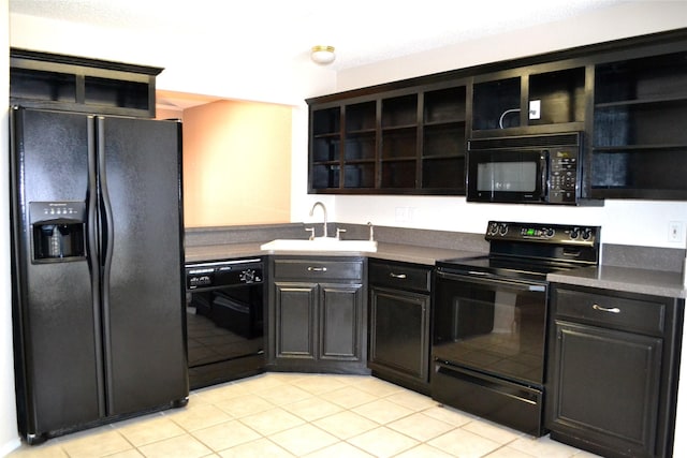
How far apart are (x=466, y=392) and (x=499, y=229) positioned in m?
1.11

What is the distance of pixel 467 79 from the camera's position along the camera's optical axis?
11.7 feet

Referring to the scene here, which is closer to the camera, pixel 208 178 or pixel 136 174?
pixel 136 174

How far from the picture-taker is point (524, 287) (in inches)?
116

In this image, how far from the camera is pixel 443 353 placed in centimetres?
338

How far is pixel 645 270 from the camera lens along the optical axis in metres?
2.97

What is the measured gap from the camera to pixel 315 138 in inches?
184

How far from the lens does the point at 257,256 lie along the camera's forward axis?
3830 mm

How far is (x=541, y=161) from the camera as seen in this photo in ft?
10.3

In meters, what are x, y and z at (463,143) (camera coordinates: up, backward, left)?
(0.63, -3.99, -0.88)

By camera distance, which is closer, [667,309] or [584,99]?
[667,309]

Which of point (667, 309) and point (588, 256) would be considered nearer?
point (667, 309)

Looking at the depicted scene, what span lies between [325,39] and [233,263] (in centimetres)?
168

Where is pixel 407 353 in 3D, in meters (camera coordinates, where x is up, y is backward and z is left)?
(-0.83, -3.62, -0.43)

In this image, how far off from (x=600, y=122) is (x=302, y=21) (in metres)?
1.92

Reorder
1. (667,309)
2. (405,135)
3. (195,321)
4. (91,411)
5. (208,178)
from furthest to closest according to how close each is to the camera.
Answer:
(208,178) → (405,135) → (195,321) → (91,411) → (667,309)

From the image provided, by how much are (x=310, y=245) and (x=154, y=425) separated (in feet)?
5.37

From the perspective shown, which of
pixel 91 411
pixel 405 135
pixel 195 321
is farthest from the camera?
pixel 405 135

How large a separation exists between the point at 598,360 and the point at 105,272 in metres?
2.61

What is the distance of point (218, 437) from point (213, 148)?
13.6 feet

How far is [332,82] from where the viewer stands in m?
4.83

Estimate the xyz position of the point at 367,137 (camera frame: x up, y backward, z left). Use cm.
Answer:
(77, -458, -20)

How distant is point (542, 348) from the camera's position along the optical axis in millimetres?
2889
